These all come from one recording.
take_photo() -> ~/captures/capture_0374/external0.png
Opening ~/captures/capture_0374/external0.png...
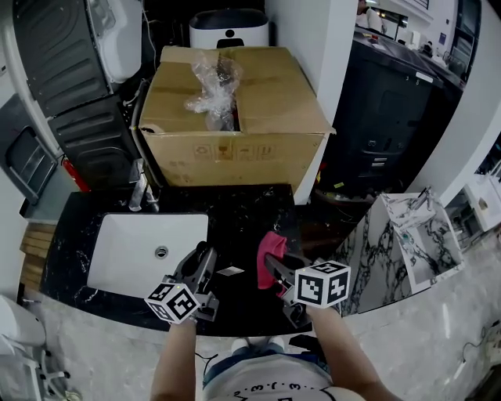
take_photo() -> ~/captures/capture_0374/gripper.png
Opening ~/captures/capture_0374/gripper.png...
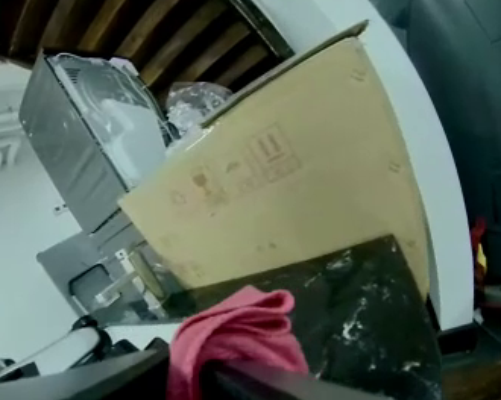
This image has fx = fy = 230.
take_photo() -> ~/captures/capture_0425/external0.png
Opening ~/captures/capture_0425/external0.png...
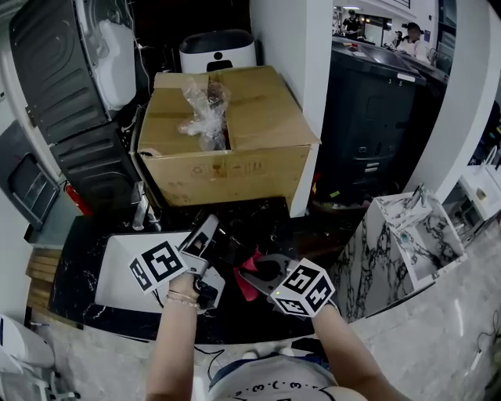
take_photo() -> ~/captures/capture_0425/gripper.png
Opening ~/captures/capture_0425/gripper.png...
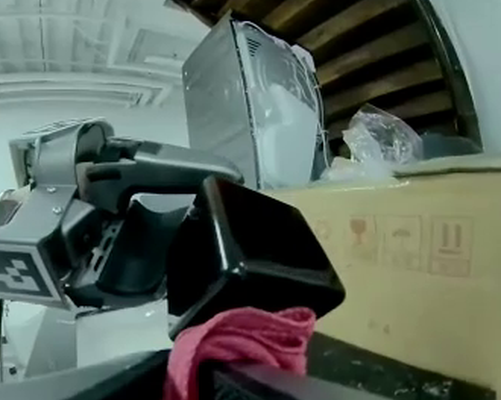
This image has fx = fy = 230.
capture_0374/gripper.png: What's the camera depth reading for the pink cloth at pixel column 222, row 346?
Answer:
around 9.3 cm
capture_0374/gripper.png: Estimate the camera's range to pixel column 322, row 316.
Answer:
around 24.2 cm
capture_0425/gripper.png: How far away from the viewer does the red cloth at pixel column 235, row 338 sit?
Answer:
around 9.4 cm
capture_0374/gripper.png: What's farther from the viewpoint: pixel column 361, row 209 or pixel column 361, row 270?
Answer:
pixel column 361, row 209
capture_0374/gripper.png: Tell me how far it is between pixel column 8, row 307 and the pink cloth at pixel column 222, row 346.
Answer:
around 248.5 cm
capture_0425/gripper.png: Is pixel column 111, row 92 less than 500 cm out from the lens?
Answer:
yes
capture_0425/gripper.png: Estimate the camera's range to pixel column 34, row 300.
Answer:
around 8.7 cm
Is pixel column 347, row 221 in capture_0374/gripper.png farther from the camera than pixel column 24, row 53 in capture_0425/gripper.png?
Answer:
no
